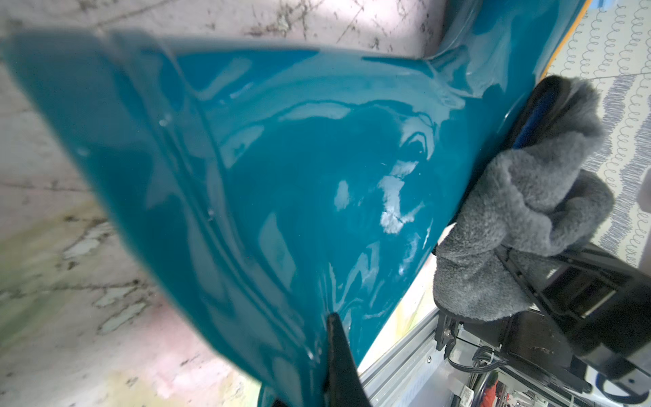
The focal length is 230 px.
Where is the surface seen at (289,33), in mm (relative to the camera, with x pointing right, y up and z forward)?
(-15, 72, 106)

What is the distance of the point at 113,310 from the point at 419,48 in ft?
0.714

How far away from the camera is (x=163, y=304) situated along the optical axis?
0.097m

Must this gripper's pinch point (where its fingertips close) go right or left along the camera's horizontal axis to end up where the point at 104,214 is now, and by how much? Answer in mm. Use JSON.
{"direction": "left", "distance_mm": 75}

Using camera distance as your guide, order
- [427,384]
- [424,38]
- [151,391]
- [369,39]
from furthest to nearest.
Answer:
1. [427,384]
2. [424,38]
3. [369,39]
4. [151,391]

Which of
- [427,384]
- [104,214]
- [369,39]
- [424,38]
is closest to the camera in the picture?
[104,214]

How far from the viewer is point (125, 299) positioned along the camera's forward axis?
87 millimetres

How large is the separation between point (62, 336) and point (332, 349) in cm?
9.2

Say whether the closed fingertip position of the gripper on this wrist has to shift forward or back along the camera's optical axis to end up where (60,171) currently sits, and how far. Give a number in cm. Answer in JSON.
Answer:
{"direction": "back", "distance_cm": 2.5}

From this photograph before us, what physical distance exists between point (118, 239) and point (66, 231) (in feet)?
0.043

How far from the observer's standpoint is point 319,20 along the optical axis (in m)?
0.115

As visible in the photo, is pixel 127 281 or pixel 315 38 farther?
pixel 315 38

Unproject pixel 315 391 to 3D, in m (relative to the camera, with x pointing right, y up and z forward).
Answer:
(-0.002, -0.054, 0.068)

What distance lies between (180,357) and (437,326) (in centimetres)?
38.0

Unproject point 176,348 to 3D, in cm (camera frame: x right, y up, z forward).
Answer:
(-6.5, -6.4, 10.4)

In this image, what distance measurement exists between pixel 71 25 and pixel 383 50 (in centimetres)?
14.4

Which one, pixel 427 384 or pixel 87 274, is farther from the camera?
pixel 427 384

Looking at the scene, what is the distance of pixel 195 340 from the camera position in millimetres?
109

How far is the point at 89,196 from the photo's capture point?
0.075 metres

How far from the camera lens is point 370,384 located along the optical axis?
248mm

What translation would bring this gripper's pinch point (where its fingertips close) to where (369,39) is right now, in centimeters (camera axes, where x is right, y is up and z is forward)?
(2.9, 14.0, 4.3)

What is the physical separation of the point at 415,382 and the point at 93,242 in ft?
1.354

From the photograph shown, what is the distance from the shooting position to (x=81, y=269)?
3.05 inches

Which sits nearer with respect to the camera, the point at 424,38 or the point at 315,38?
the point at 315,38

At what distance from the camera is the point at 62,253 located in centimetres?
7.4

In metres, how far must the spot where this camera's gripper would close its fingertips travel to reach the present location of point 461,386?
0.750

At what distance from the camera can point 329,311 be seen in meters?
0.139
